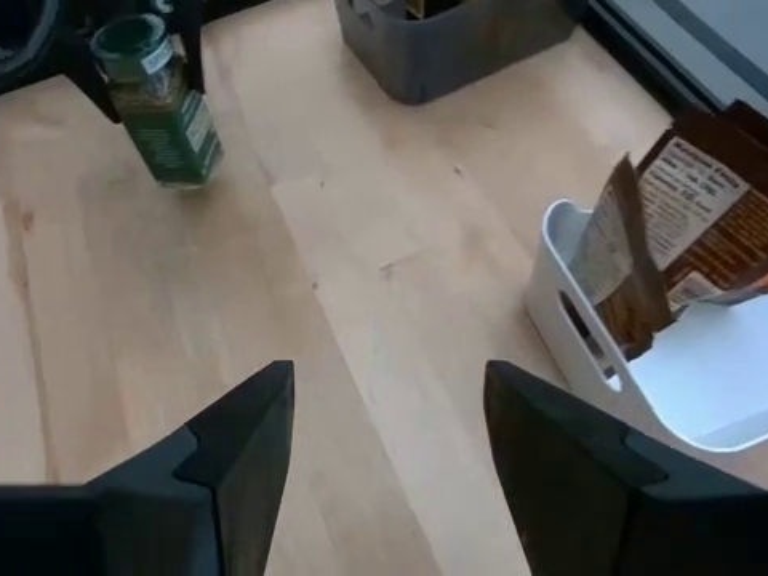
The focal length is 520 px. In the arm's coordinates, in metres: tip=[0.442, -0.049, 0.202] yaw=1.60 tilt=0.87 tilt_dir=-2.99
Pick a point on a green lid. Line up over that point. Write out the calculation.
Green lid: pixel (133, 50)
Where the gripper would land: (413, 497)
Offset right in the picture ≈ -0.141 m
Offset up in the picture ≈ 0.221 m
Picture right, in the arm's axes = (cos(yaw), sin(yaw)) = (cos(1.60), sin(1.60)) = (-0.029, 1.000)
Picture up, in the arm's axes = (-sin(yaw), cos(yaw)) = (-1.000, -0.029)
Move = offset right · picture right + offset up · picture up = -0.141 · (-0.029, 1.000) + 0.221 · (-1.000, -0.029) = (-0.217, -0.147) m
New position = tip + move = (0.442, -0.049) + (-0.217, -0.147) = (0.225, -0.196) m
Distance to move = √((-0.217)² + (-0.147)²) = 0.262 m
Lined up before moving (within 0.02 m)? 0.262 ≥ 0.02, so no
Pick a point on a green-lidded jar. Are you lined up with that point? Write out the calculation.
Green-lidded jar: pixel (165, 111)
Where the gripper would land: (413, 497)
Offset right in the picture ≈ -0.136 m
Offset up in the picture ≈ 0.211 m
Picture right, in the arm's axes = (cos(yaw), sin(yaw)) = (cos(1.60), sin(1.60)) = (-0.029, 1.000)
Picture up, in the arm's axes = (-sin(yaw), cos(yaw)) = (-1.000, -0.029)
Move = offset right · picture right + offset up · picture up = -0.136 · (-0.029, 1.000) + 0.211 · (-1.000, -0.029) = (-0.207, -0.142) m
New position = tip + move = (0.442, -0.049) + (-0.207, -0.142) = (0.235, -0.191) m
Distance to move = √((-0.207)² + (-0.142)²) = 0.251 m
Lined up (within 0.02 m)? 0.251 ≥ 0.02, so no
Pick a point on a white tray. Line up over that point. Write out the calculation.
White tray: pixel (741, 375)
Where the gripper would land: (413, 497)
Offset right in the picture ≈ 0.194 m
Offset up in the picture ≈ 0.064 m
Picture right, in the arm's axes = (cos(yaw), sin(yaw)) = (cos(1.60), sin(1.60)) = (-0.029, 1.000)
Picture up, in the arm's axes = (-sin(yaw), cos(yaw)) = (-1.000, -0.029)
Move = offset right · picture right + offset up · picture up = 0.194 · (-0.029, 1.000) + 0.064 · (-1.000, -0.029) = (-0.070, 0.192) m
New position = tip + move = (0.442, -0.049) + (-0.070, 0.192) = (0.372, 0.143) m
Distance to move = √((-0.070)² + 0.192²) = 0.204 m
Lined up before moving (within 0.02 m)? 0.204 ≥ 0.02, so no
